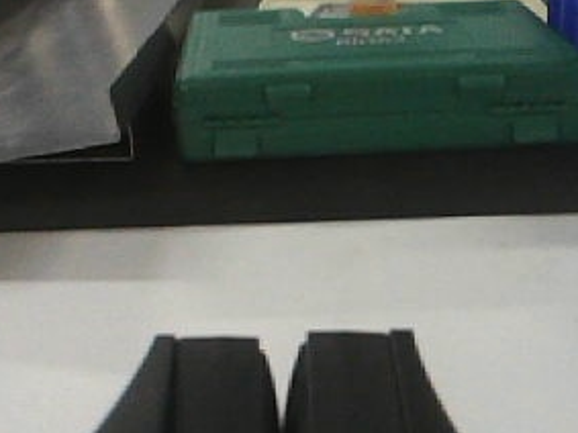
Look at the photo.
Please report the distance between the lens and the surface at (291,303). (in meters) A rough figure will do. 0.68 meters
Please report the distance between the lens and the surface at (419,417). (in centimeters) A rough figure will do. 10 centimeters
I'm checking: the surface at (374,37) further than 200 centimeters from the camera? No
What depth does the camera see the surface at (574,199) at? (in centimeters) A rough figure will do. 80 centimeters
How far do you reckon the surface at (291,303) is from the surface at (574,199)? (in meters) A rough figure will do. 0.27 meters
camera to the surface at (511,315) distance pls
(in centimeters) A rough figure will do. 65 centimeters
